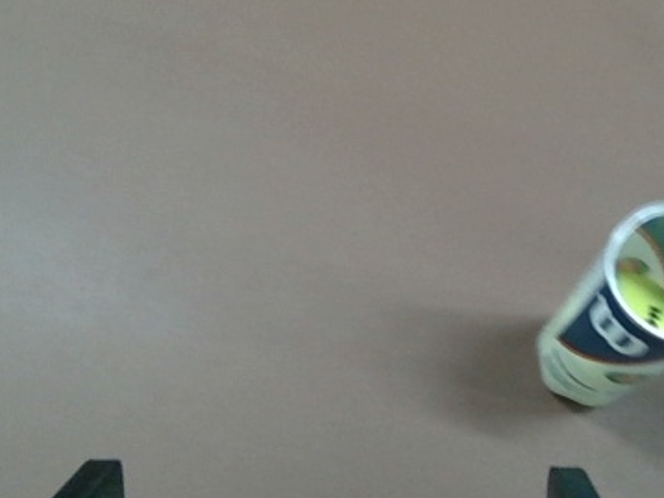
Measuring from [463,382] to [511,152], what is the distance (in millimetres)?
205

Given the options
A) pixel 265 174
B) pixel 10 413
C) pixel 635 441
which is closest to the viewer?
pixel 635 441

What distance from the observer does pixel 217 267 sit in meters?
0.595

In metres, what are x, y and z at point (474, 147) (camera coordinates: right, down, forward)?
(0.125, -0.089, 0.618)

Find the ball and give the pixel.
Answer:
(644, 298)

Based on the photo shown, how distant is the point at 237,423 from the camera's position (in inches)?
21.60

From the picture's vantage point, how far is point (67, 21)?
69.5cm

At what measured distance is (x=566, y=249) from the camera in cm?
58.0

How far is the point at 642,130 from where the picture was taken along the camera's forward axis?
0.613m

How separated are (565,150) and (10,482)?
513 millimetres

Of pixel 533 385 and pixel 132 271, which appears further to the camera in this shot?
pixel 132 271

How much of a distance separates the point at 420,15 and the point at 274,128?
7.09 inches

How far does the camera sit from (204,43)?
0.676 metres

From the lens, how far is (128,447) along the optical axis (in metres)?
0.548

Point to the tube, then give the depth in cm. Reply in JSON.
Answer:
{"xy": [598, 339], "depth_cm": 40.0}

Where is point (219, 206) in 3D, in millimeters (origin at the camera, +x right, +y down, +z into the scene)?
(-95, -36, 615)

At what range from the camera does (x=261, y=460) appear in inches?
21.17

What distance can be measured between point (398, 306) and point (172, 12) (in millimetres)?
361

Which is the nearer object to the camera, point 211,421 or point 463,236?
point 211,421
